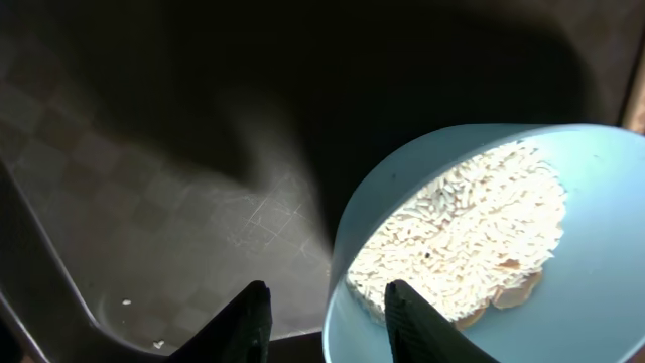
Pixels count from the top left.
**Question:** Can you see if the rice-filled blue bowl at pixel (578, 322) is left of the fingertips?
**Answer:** nope

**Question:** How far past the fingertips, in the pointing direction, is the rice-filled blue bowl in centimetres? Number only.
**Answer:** 2.0

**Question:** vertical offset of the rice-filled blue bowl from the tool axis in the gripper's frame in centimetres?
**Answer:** down 3.4

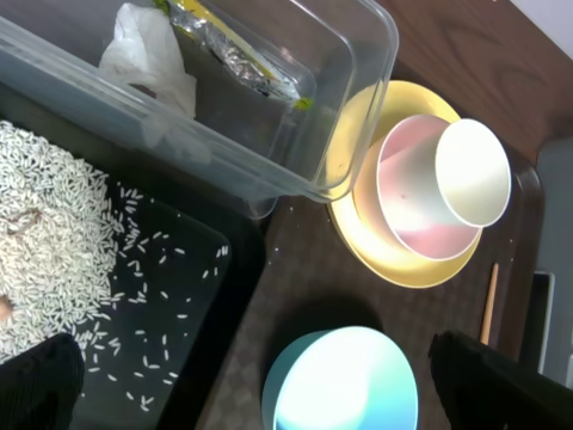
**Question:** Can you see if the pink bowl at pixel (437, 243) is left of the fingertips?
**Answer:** nope

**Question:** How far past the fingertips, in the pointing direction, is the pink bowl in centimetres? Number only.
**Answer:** 19.2

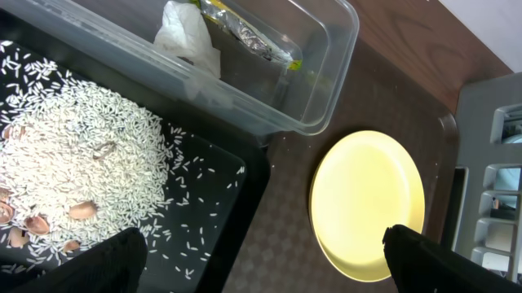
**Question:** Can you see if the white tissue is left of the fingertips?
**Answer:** yep

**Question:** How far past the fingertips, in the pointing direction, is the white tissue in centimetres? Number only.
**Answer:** 19.9

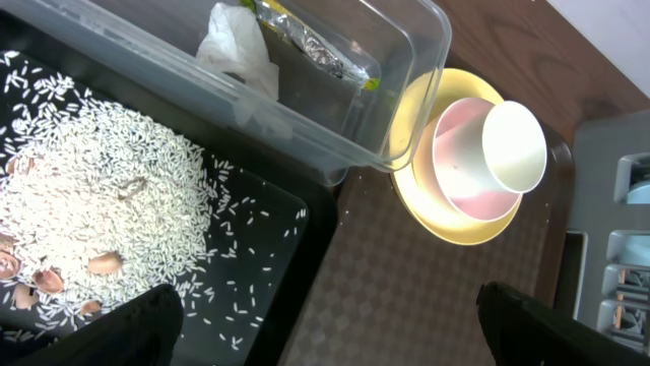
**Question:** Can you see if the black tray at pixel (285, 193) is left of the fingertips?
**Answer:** yep

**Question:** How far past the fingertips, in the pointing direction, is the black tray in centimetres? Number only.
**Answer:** 18.1

